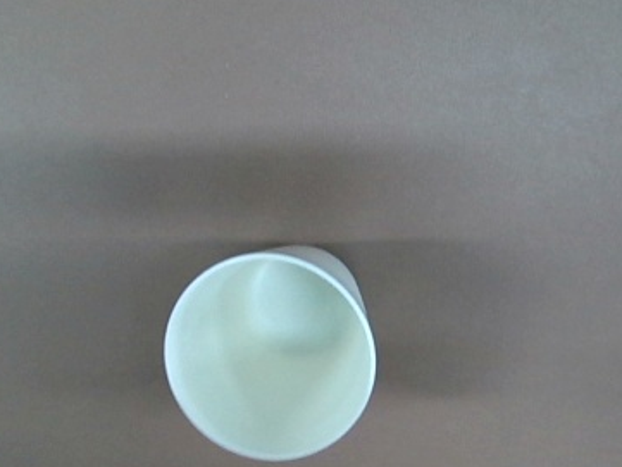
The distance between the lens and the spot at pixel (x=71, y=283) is 13 in.
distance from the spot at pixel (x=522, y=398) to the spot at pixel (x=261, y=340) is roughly 5 in
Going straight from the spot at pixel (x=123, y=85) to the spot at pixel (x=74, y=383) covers 6 in.
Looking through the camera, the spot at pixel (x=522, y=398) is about 12 in away.
